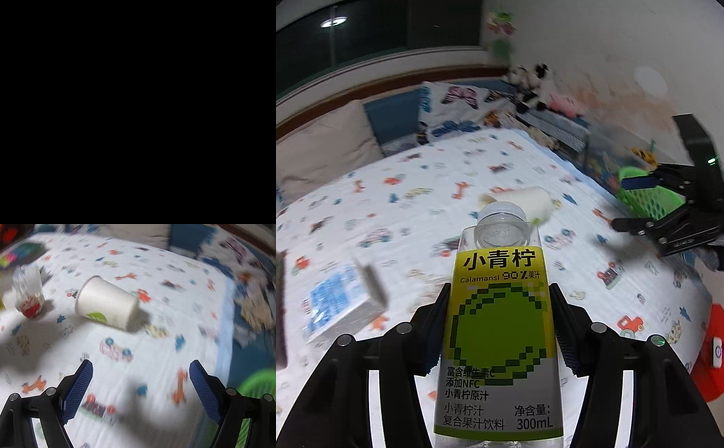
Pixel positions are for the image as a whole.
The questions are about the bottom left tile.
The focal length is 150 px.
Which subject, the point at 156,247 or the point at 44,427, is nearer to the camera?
the point at 44,427

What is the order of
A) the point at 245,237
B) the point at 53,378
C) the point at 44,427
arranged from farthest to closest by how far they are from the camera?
the point at 245,237 → the point at 53,378 → the point at 44,427

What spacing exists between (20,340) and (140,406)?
0.23 m

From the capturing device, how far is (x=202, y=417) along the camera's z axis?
0.16 metres

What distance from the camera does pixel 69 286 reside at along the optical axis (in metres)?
0.28

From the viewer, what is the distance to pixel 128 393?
17.8cm

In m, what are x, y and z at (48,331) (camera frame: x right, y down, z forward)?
(-0.154, -0.004, 0.215)

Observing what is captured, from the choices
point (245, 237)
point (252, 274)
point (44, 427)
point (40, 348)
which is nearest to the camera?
point (44, 427)

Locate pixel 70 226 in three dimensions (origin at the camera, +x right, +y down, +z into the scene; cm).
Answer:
(-73.2, -112.5, 106.8)

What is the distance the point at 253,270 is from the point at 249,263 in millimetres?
65

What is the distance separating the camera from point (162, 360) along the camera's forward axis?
208 mm

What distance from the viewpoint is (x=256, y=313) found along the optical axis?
2.225 feet

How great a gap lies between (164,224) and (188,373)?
3.573ft

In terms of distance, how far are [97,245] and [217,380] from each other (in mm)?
519

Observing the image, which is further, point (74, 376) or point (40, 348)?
point (40, 348)

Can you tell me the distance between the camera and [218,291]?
12.66 inches

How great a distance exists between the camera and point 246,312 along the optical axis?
702 mm

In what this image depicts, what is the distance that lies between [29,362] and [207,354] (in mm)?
286

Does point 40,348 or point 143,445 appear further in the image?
point 40,348

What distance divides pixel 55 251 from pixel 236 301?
3.306 ft

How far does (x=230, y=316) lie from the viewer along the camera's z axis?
27.4 centimetres

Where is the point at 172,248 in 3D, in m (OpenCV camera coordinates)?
(0.273, -0.695, 0.991)

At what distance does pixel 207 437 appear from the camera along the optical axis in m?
0.14
